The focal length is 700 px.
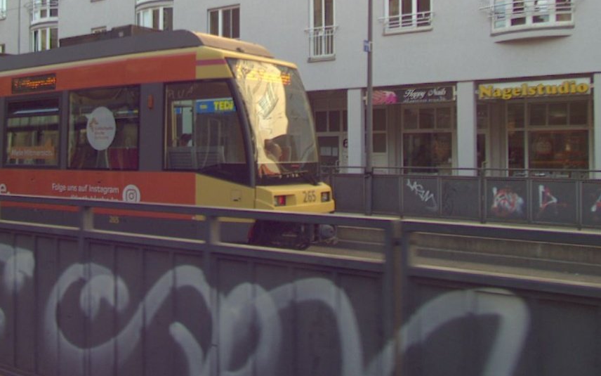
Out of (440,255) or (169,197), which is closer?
(169,197)

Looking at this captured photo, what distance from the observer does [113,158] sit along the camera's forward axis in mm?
10592

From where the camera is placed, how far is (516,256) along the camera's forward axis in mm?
10189

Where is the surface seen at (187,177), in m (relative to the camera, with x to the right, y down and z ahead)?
(-1.58, -0.14, 9.76)

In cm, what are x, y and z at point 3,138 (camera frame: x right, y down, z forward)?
(-524, -81, 1168)

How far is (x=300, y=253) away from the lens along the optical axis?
33.3 feet

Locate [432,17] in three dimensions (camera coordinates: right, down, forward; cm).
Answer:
(365, -470, 2062)

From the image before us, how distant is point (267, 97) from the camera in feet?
38.2

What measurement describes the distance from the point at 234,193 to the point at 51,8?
2265cm

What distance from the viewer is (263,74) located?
10238 mm

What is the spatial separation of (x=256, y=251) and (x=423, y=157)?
15.5 m

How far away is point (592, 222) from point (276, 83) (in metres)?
5.13

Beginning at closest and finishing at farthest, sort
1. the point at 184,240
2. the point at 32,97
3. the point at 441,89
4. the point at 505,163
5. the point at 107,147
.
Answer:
the point at 184,240 → the point at 107,147 → the point at 32,97 → the point at 441,89 → the point at 505,163

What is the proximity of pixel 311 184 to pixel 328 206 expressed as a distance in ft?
1.85

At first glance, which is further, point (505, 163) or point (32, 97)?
point (505, 163)

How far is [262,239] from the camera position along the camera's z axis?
1025cm

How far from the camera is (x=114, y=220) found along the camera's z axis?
1023 cm

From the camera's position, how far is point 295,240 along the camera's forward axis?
9.82 m

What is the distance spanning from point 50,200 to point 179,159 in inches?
103

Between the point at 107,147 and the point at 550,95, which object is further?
the point at 550,95

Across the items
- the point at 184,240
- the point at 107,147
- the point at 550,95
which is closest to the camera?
the point at 184,240

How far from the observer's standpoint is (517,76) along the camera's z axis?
773 inches

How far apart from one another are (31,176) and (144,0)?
1631 cm
